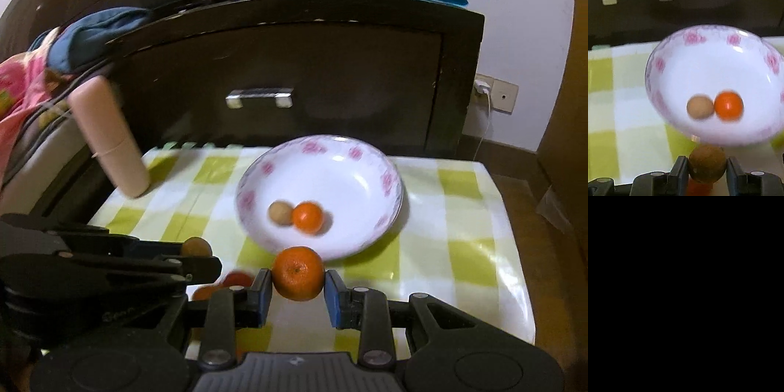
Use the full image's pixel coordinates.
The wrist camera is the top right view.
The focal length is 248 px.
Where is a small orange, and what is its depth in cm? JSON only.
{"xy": [728, 106], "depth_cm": 26.0}
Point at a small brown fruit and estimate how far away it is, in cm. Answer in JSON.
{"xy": [699, 107], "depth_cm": 25.9}
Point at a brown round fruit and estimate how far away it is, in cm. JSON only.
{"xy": [707, 163], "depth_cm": 14.0}
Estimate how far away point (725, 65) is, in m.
0.326
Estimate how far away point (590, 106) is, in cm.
26.8
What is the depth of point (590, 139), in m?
0.243
